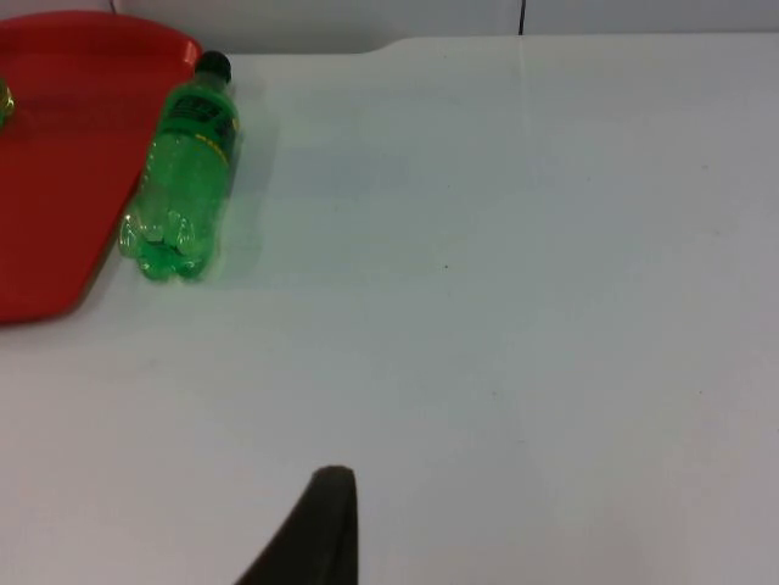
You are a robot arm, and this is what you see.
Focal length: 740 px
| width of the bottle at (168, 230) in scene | 2.4in. |
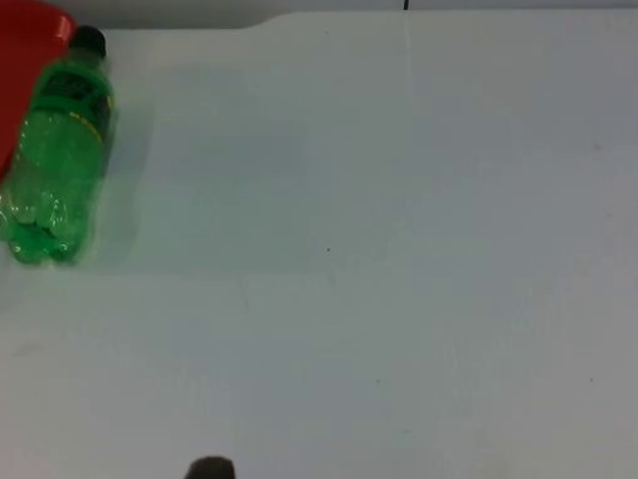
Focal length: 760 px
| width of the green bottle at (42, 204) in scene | 2.4in. |
